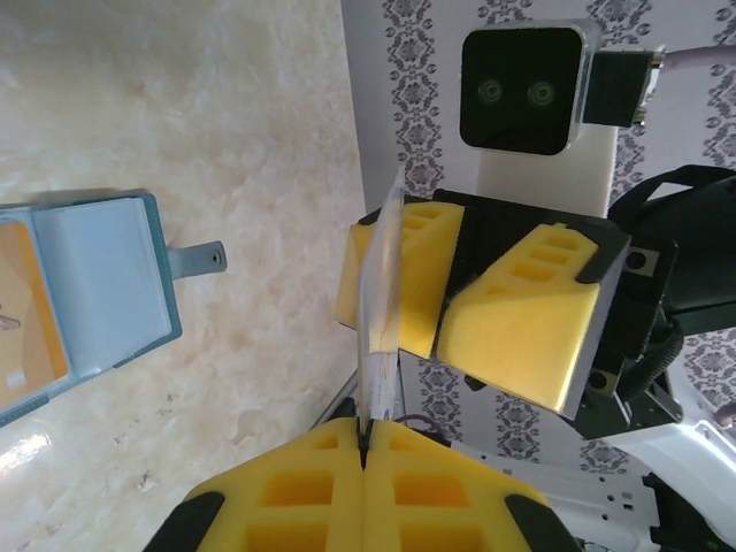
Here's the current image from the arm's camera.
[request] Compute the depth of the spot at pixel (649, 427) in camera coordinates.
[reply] About 27.2 cm from the camera.
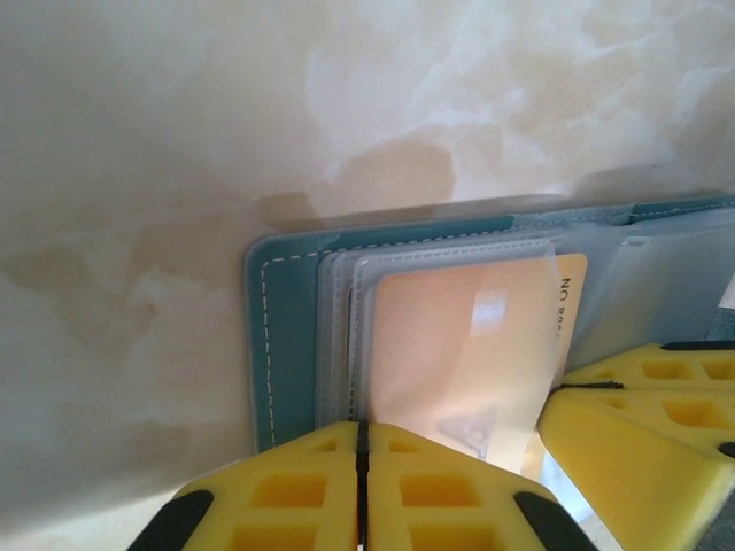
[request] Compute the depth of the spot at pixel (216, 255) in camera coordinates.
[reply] About 7.4 cm from the camera.
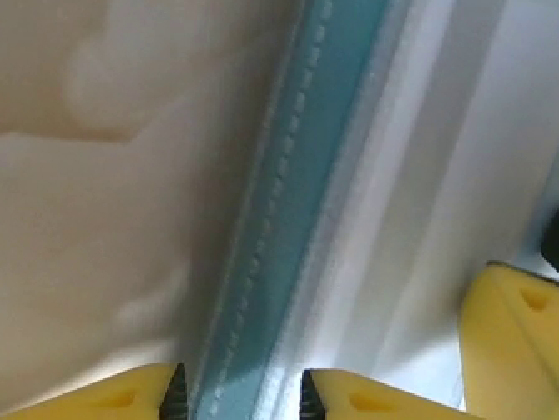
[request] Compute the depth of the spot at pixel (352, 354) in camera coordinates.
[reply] About 11.3 cm from the camera.
